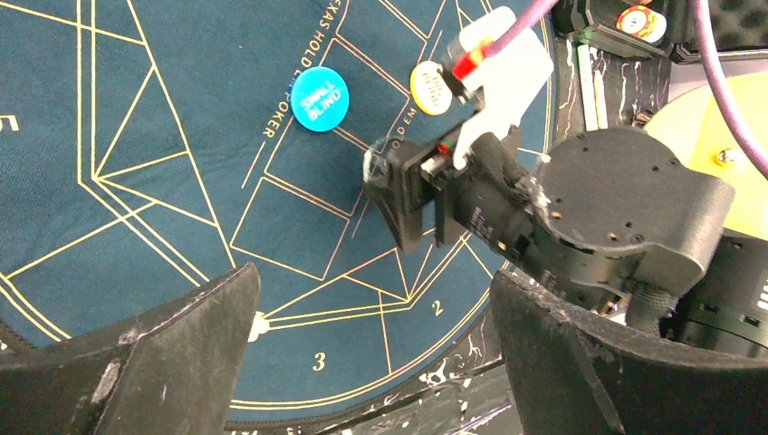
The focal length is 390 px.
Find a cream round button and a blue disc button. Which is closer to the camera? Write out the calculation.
Cream round button: pixel (433, 97), depth ≈ 37.4 cm
Blue disc button: pixel (318, 91), depth ≈ 31.3 cm
Comparison: 31.3 < 37.4
Answer: blue disc button
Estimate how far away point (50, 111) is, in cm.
23.3
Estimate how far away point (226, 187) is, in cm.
29.4
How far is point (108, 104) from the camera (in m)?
0.248
